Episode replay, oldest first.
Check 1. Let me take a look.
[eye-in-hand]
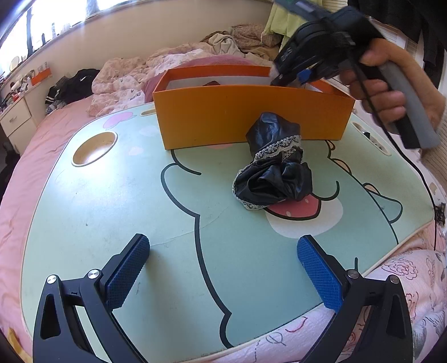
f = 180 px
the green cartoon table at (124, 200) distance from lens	13.9 cm
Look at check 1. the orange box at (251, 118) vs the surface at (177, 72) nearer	The orange box at (251, 118)
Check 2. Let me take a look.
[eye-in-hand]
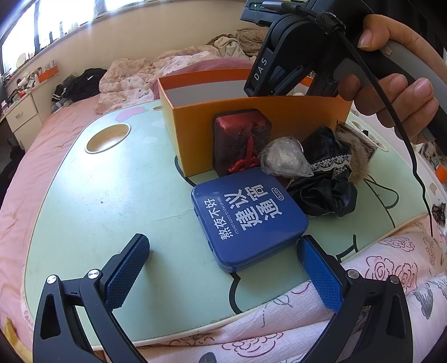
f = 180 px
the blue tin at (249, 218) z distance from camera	10.7 cm
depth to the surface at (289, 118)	15.2 cm
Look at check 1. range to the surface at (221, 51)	92.1 cm
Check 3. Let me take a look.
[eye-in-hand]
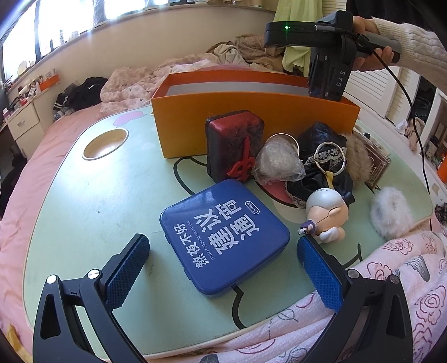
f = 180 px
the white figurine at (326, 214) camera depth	10.3 cm
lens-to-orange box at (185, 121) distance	15.7 cm
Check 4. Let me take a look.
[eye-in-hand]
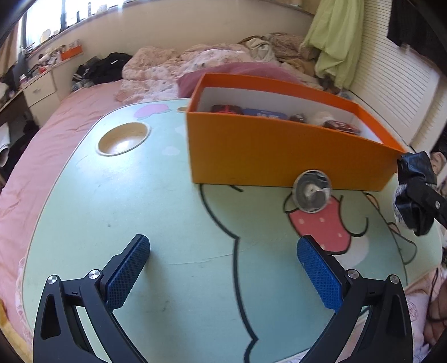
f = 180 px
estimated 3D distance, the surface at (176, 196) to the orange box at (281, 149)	9.5 cm
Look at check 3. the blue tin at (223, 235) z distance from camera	9.9 cm
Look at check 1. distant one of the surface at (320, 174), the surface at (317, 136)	The surface at (317, 136)
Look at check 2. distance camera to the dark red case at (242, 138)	12.4 cm
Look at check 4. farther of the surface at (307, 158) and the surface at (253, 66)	The surface at (253, 66)
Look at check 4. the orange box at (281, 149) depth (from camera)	13.2 cm
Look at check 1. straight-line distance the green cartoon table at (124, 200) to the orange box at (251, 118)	14.6 cm
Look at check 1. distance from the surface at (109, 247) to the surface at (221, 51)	120.9 cm
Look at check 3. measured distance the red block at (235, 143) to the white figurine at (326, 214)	8.1 cm
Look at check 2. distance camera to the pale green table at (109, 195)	14.5 cm
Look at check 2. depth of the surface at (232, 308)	8.6 cm
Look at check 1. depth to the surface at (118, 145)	19.7 cm
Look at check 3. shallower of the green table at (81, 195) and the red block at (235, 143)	The red block
